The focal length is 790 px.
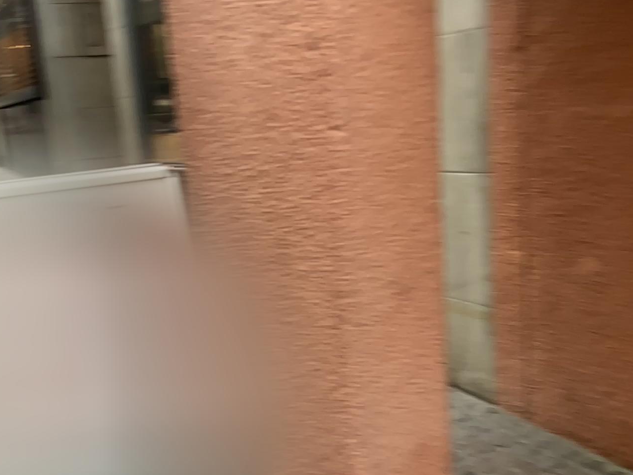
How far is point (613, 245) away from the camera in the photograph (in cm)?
247

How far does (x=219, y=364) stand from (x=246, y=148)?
63 centimetres

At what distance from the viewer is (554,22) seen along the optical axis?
2500 mm

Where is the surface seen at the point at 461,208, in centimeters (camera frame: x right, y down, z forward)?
(53, -11, 297)

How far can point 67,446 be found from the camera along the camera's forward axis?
1.96 m

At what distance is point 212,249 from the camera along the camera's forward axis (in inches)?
79.0

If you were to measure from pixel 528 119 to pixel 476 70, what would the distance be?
27 cm

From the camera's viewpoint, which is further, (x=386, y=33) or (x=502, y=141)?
(x=502, y=141)

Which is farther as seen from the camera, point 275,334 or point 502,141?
point 502,141

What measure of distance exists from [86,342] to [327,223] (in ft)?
2.52

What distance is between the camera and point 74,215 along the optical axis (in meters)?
2.03

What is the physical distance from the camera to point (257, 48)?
1.69 meters

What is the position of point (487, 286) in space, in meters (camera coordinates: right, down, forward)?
(0.62, 0.18, 2.91)

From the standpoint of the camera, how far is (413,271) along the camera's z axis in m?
1.81

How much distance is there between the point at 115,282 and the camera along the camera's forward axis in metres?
2.06

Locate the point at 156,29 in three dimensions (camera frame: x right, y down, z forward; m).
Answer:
(-0.42, -0.54, 2.07)

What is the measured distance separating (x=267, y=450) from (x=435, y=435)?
41 centimetres

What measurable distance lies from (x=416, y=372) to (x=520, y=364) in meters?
1.10

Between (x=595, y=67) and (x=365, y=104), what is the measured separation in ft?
3.55

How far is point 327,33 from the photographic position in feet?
5.31

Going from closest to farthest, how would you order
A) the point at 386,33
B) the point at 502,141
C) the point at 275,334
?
the point at 386,33 < the point at 275,334 < the point at 502,141

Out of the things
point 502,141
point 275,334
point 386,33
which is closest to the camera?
point 386,33
